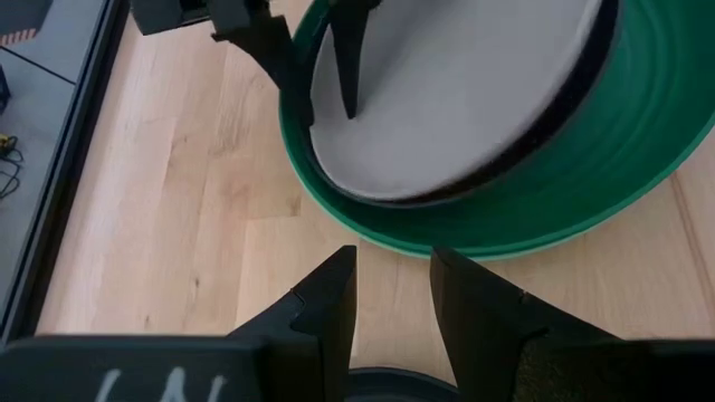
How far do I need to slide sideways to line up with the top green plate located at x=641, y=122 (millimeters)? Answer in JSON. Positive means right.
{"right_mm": 135}
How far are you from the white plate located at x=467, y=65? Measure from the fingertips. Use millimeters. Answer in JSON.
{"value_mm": 152}
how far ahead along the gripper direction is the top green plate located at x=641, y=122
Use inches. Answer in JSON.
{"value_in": 3.6}
